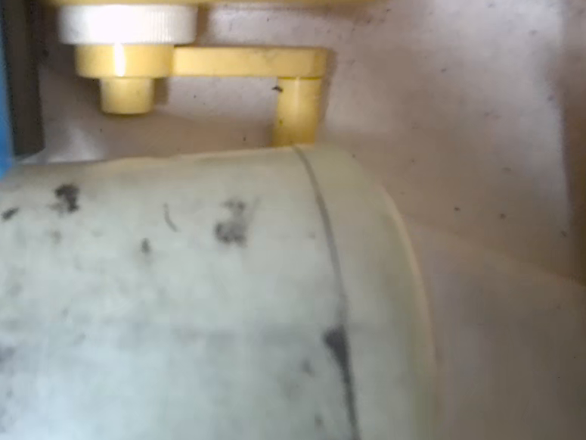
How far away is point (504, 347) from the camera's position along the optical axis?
14.4 centimetres

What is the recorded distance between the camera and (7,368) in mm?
54

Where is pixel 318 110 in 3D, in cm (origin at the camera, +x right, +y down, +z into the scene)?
(0.5, -2.6, 13.7)

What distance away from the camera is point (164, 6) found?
0.10m

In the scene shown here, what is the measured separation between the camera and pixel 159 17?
0.11 metres

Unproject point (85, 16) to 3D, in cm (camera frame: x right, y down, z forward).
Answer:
(-4.5, -4.2, 10.2)

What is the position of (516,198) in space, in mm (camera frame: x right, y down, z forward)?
(52, -6, 150)

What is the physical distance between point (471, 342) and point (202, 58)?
0.09 metres

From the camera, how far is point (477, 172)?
0.486 feet

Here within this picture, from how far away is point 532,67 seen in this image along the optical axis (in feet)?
0.48

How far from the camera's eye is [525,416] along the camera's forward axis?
0.14m

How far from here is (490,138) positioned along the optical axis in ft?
0.49

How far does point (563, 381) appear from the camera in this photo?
14.6cm
